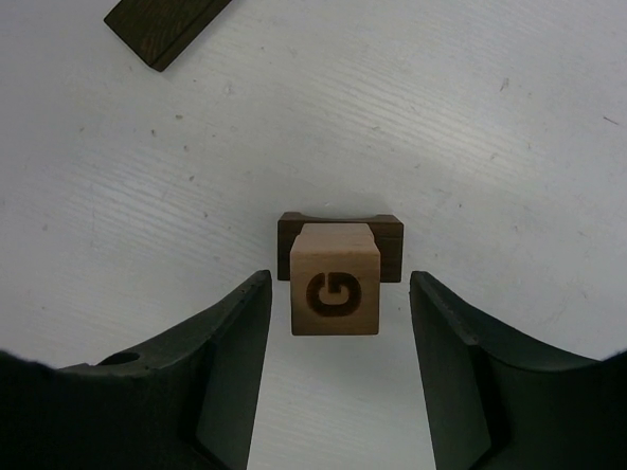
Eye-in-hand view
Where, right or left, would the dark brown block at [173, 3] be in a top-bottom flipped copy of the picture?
Left
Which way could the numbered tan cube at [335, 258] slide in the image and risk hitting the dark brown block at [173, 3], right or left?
Left
